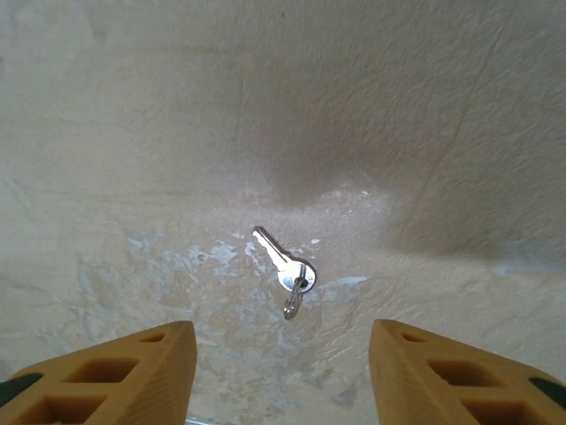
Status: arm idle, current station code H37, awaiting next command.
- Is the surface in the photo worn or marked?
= Yes, it has pale scuffed patches.
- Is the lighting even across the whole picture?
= No, there are darker shadowed areas, especially toward the upper right.
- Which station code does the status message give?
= The station code is H37.
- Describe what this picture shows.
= A small silver key with a metal ring attached lies on a worn, beige-grey surface, with two tan gripper fingers at the bottom edge.
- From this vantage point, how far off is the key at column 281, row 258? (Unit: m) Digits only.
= 0.127
